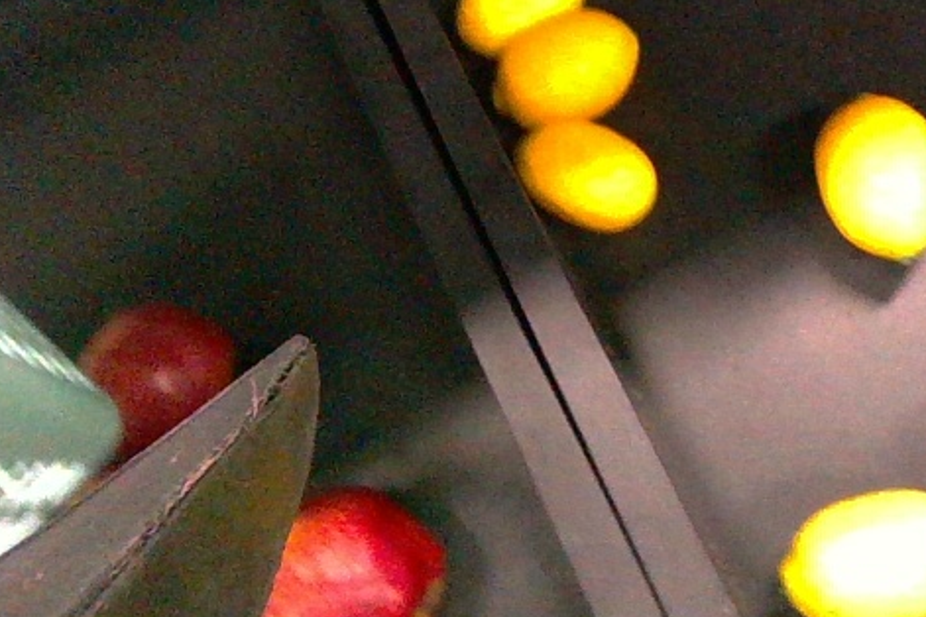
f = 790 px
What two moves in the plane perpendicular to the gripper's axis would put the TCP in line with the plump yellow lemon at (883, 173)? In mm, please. It's 145 mm to the right and 115 mm down in the gripper's frame.
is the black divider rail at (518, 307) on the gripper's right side No.
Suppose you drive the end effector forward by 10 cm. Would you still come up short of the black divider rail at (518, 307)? Yes.
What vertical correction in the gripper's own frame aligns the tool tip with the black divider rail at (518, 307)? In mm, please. The gripper should go 176 mm down.
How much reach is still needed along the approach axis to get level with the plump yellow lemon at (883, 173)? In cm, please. It's 26.7 cm.
